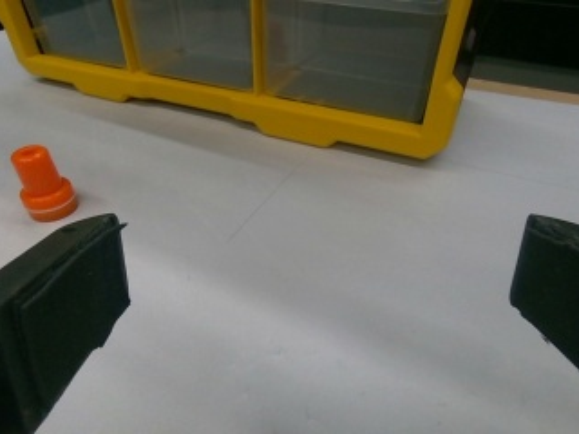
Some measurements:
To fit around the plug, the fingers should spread 0.023 m.
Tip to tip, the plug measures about 0.039 m.
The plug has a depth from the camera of 0.205 m.
